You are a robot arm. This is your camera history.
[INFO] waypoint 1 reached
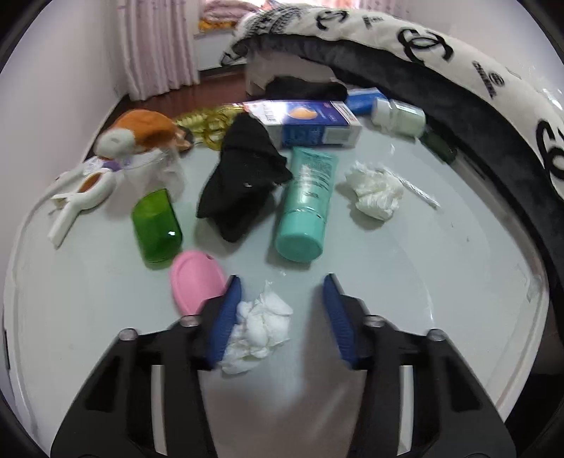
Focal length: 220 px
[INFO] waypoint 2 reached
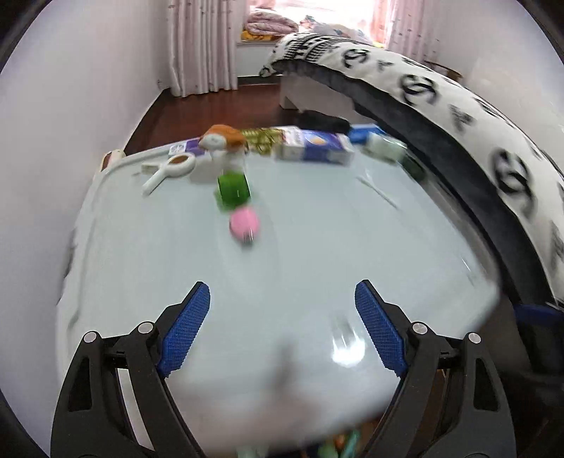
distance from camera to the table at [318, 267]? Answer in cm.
Approx. 22.6cm.

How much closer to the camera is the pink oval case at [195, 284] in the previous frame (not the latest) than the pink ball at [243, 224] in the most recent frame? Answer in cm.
13.2cm.

